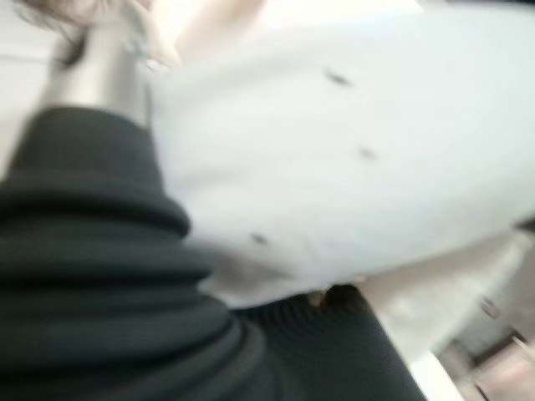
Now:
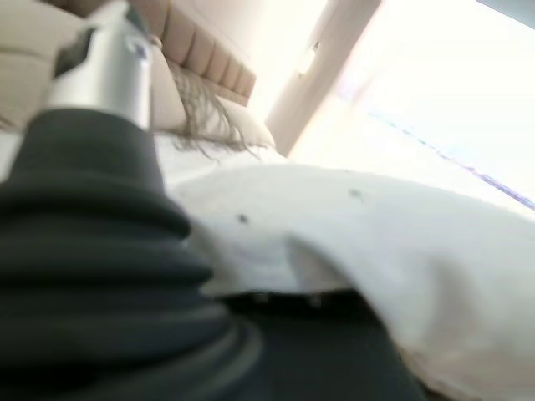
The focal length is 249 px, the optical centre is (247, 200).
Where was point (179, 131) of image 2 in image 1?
[42, 0]
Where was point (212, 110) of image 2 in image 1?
out of view
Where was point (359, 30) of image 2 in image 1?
out of view
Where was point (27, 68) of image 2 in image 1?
out of view
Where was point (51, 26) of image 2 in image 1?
out of view
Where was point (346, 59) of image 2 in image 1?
out of view
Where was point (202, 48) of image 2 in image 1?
out of view
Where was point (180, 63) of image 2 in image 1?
out of view
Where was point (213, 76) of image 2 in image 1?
out of view
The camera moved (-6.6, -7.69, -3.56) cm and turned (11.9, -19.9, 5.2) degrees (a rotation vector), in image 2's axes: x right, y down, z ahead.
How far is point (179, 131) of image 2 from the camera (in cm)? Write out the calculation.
In image 1: (42, 0)
Lens distortion: too large to triangulate
Depth ≈ 94.5 cm
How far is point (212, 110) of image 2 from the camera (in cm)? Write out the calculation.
In image 1: out of view, so can't triangulate
Depth ≈ 107.2 cm
